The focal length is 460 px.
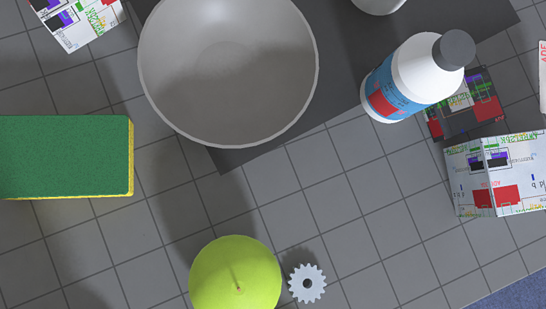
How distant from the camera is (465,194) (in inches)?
18.11

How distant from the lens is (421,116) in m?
0.493

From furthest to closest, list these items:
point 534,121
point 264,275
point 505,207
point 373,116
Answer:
point 534,121
point 373,116
point 505,207
point 264,275

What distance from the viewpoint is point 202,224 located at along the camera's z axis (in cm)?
44.4

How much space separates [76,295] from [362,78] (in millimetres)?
355

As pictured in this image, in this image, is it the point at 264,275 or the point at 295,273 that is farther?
the point at 295,273

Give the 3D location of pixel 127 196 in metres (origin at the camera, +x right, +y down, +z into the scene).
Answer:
(-0.138, 0.039, 0.430)

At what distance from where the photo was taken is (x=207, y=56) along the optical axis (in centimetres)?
46.3

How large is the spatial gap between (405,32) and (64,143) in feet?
1.208

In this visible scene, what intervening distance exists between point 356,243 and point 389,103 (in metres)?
0.144

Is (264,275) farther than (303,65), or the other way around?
(303,65)

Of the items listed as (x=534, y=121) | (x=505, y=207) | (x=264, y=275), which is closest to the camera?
(x=264, y=275)

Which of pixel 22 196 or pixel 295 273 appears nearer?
pixel 22 196

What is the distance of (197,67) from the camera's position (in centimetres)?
46.0

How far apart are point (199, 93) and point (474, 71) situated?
11.35 inches

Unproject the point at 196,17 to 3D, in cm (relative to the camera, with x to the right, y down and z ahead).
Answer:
(-7.6, -13.6, 45.3)

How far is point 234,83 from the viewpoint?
0.463m

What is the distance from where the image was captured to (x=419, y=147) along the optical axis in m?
0.488

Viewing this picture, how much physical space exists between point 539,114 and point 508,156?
0.131 metres

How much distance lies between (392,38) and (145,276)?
35.5 cm

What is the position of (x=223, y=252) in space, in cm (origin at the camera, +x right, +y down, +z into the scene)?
(-4.1, 8.1, 38.0)

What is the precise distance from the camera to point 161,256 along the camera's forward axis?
43.4cm

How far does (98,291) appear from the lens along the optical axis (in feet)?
1.384
